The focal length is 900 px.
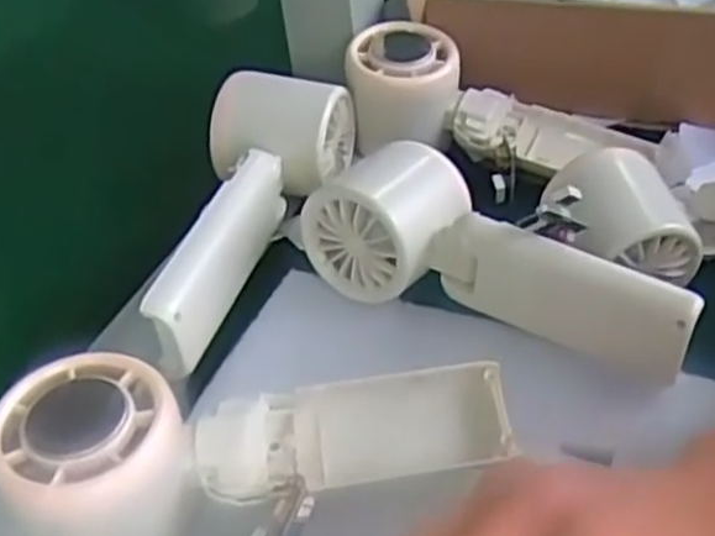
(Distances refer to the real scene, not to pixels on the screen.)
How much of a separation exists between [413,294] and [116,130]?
27.2 cm

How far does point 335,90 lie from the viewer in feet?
1.410

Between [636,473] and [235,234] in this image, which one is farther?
[235,234]

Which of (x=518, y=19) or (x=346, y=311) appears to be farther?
(x=518, y=19)

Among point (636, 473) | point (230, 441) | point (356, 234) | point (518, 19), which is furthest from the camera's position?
point (518, 19)

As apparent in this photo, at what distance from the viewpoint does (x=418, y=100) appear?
441 millimetres

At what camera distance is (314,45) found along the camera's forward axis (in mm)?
461

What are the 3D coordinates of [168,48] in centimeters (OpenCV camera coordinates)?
(-14.0, -16.5, 70.6)

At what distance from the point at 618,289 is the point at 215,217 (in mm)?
166

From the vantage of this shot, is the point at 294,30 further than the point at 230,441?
Yes

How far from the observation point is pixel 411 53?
18.14 inches

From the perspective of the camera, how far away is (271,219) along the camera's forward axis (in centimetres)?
40.8

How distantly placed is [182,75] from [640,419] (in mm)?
486

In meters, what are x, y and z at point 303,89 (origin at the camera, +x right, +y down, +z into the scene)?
(-0.025, -0.085, 0.437)

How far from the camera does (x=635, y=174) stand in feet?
1.222

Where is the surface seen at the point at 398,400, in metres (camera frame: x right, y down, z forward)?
(0.015, 0.048, 0.326)

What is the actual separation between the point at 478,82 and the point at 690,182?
0.391 ft

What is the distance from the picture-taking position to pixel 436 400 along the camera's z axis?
32.6 cm

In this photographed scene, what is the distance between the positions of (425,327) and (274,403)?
0.266 ft

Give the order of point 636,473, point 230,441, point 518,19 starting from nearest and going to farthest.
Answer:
point 636,473, point 230,441, point 518,19

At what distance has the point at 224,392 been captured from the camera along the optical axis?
0.373 meters

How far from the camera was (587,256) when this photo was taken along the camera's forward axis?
0.339 m

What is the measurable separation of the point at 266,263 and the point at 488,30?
6.17 inches
